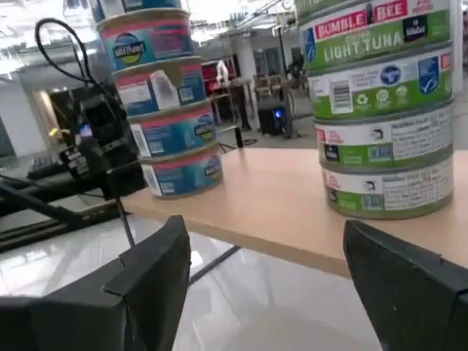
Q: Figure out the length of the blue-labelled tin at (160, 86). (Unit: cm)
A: About 7.8 cm.
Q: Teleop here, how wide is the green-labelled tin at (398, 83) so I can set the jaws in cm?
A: About 2.9 cm.
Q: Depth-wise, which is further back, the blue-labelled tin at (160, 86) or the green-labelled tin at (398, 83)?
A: The blue-labelled tin.
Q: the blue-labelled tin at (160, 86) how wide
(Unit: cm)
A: About 4.0 cm.
